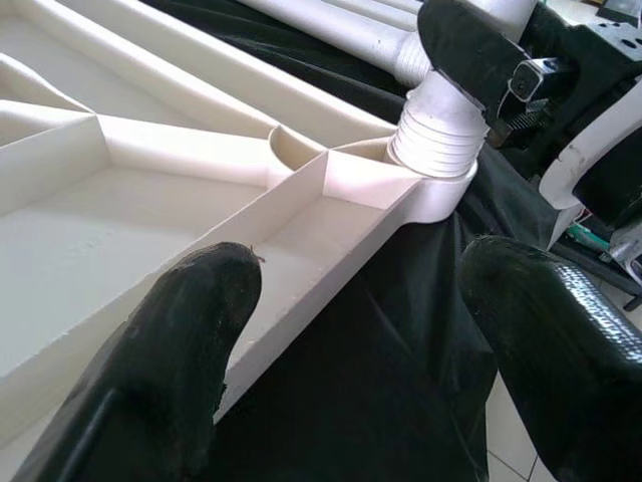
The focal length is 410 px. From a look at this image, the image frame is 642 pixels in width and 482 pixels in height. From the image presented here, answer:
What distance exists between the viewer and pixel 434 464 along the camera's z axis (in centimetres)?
17.5

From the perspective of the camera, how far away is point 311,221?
0.233 metres

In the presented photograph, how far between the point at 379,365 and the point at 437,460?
4.7 centimetres

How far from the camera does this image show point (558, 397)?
0.065 metres

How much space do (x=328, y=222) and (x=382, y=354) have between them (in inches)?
3.18

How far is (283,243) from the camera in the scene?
0.691ft

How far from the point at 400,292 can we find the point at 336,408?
3.15 inches

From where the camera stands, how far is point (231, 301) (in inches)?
3.22

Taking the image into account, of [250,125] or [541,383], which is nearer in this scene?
[541,383]

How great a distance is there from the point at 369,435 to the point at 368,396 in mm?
18

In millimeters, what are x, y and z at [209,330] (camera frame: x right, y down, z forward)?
(-20, 16, 71)

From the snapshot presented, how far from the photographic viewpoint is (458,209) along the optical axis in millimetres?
298

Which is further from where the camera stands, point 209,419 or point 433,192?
point 433,192

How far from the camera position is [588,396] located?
0.202ft

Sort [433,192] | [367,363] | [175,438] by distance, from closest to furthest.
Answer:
[175,438] < [367,363] < [433,192]

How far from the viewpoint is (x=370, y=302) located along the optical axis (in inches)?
8.92

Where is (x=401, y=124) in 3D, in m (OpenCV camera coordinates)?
(0.049, -0.074, 0.263)

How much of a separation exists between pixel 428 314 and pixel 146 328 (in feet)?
0.607

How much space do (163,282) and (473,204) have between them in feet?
0.903

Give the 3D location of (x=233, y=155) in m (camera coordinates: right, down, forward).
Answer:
(-0.056, -0.050, 0.245)

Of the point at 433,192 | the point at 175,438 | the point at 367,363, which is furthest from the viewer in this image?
the point at 433,192

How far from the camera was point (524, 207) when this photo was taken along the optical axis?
0.323 m

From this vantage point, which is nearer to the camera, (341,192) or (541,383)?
(541,383)
